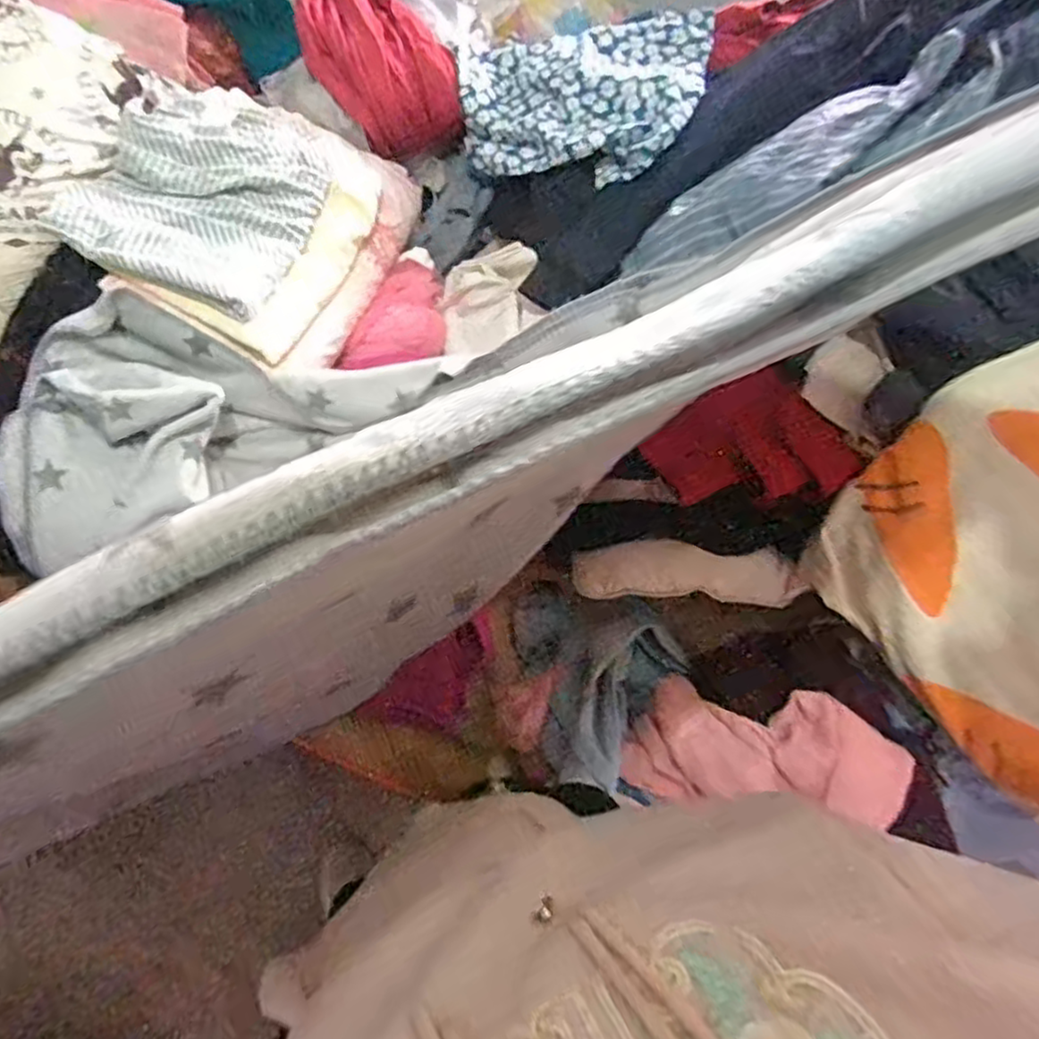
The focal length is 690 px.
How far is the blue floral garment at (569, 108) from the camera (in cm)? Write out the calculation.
Edges: (464, 132), (706, 86)
Real size ≈ 36.9 cm
Size in pixels = √((706 - 464)² + (132 - 86)²) = 246 px
Depth = focal length · real size / size in pixels = 690 · 36.9 / 246 = 103.5 cm
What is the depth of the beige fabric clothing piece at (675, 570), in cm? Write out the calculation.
Edges: (570, 570), (806, 582)
Real size ≈ 28.0 cm
Size in pixels = √((806 - 570)² + (582 - 570)²) = 236 px
Depth = focal length · real size / size in pixels = 690 · 28.0 / 236 = 81.9 cm
